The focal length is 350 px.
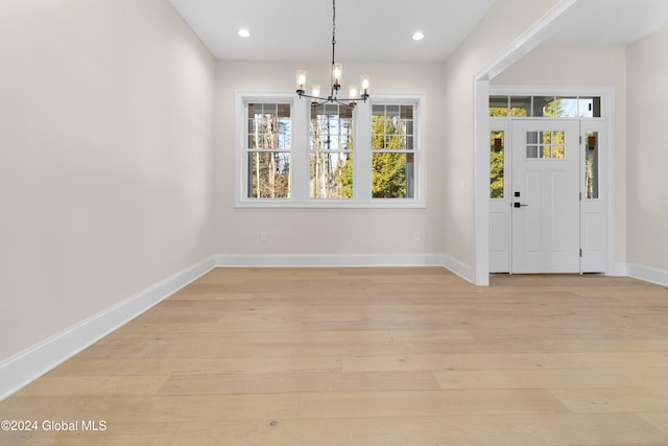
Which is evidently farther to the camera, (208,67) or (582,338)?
(208,67)

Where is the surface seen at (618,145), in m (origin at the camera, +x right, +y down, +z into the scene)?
(3.74, -1.01, 4.62)

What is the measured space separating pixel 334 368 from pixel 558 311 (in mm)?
2211

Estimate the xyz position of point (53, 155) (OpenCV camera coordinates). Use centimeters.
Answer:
(-157, -38, 197)

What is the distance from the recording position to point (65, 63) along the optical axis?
2.07m

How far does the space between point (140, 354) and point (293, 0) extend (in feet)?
11.3

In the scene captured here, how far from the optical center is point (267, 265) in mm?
5152

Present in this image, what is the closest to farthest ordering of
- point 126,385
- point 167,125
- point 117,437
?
point 117,437, point 126,385, point 167,125

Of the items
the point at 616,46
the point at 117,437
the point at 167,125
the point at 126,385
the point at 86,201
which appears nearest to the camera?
the point at 117,437

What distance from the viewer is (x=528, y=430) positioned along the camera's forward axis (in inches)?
54.9

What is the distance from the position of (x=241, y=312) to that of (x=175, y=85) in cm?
246

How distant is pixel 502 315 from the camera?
2900 millimetres

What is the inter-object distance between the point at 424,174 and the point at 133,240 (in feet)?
12.7

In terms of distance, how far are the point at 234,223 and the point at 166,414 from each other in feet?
12.5

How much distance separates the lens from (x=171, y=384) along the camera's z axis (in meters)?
1.74

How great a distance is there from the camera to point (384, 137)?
5312mm

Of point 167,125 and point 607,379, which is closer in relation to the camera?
point 607,379

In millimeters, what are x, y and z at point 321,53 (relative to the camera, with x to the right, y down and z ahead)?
(-165, -2320, 4824)

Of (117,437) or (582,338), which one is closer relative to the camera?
(117,437)

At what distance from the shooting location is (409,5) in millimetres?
3686

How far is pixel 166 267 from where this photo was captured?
3.49 metres

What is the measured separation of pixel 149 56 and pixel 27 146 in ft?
5.55

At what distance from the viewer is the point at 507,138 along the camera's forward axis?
4734 mm
